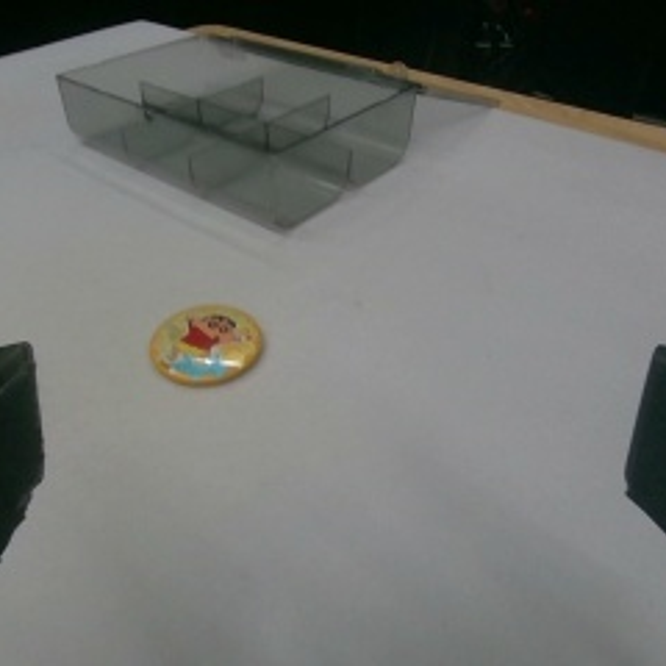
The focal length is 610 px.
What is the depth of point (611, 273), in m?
0.276
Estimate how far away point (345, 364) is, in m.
0.233
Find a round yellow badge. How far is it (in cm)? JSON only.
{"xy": [209, 339], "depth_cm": 23.7}
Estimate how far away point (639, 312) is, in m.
0.254
